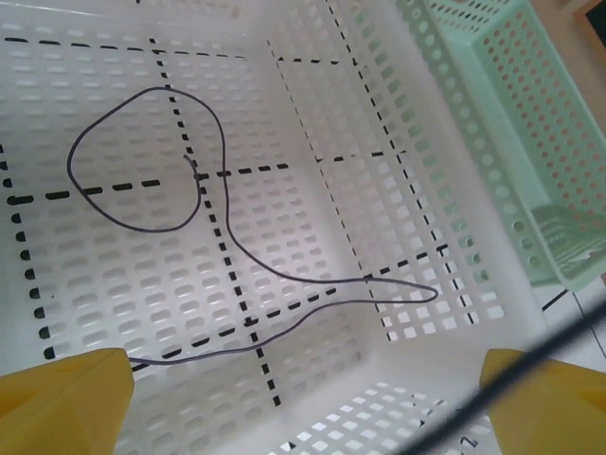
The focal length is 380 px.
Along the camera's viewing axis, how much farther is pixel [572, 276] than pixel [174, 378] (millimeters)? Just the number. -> 100
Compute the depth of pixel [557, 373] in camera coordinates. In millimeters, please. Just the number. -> 76
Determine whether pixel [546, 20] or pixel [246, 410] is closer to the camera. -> pixel [246, 410]
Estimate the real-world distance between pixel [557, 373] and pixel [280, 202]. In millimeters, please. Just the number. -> 206
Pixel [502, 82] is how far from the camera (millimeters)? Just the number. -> 506
